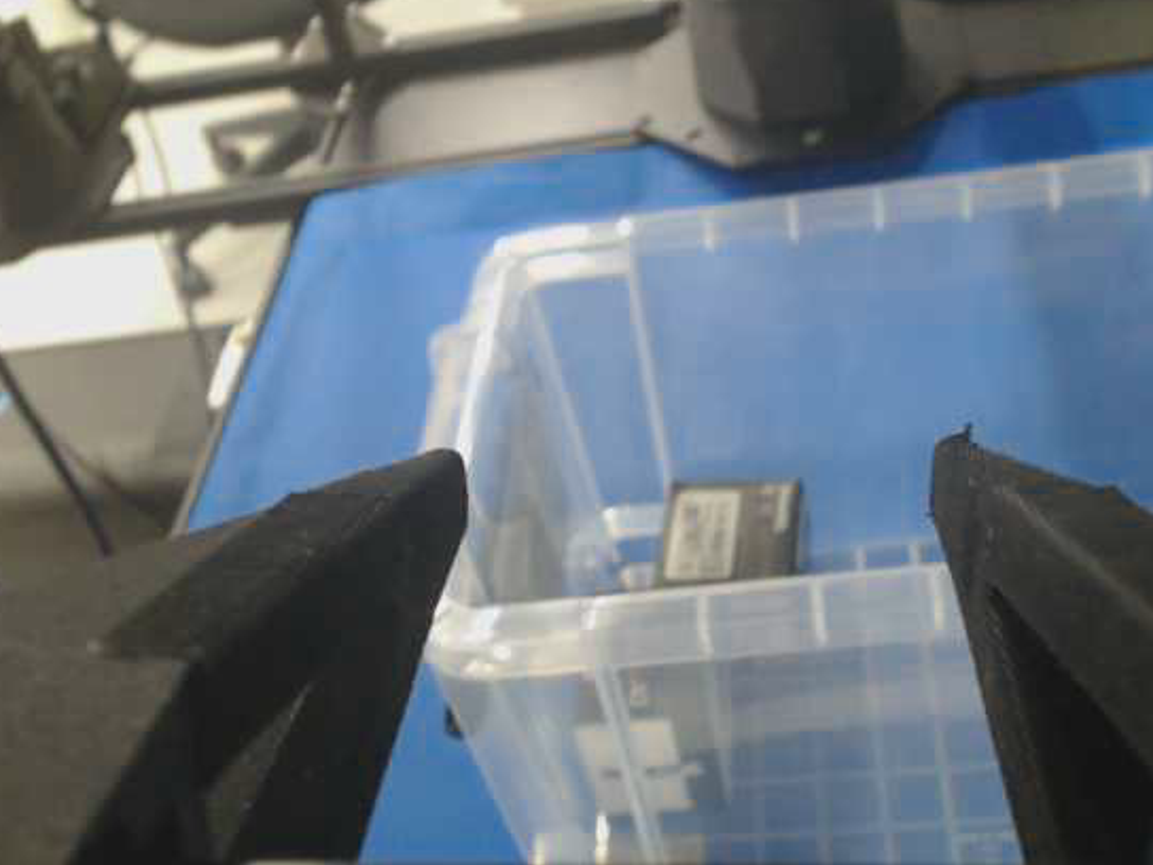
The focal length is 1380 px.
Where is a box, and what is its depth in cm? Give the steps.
Pixel: (732, 533)
Opposite edges: (664, 534), (800, 534)
Size in the image = 800 − 664 = 136 px
Physical size ≈ 5.2 cm
Depth = focal length × physical size / size in the image = 1380 × 5.2 / 136 = 52.8 cm
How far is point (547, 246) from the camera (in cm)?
49.0
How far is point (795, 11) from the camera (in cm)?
71.5
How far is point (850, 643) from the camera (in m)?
0.347
